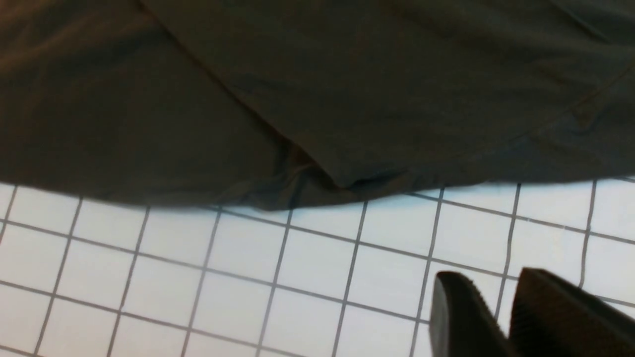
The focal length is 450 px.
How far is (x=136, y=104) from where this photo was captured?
325 millimetres

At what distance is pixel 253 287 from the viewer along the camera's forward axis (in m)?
0.298

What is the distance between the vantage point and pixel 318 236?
0.980ft

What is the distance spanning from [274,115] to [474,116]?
13.6 cm

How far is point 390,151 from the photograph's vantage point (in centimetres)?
30.1

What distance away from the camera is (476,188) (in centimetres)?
29.6

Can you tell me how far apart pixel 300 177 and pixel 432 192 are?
8.9cm

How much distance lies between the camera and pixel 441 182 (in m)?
0.295

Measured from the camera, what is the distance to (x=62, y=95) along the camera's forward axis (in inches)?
12.96

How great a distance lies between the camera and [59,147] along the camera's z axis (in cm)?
32.4

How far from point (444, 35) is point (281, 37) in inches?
4.51

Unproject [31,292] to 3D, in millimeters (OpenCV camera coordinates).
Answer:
(-204, 73, 312)

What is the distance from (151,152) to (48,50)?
4.56 inches

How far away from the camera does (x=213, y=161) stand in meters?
0.313

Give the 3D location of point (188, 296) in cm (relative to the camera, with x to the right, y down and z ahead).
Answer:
(-9.2, 7.3, 30.1)

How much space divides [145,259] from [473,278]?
21.8 centimetres

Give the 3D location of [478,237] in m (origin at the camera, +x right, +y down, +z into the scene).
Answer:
(0.098, 0.033, 0.289)

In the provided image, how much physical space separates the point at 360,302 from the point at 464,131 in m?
0.132
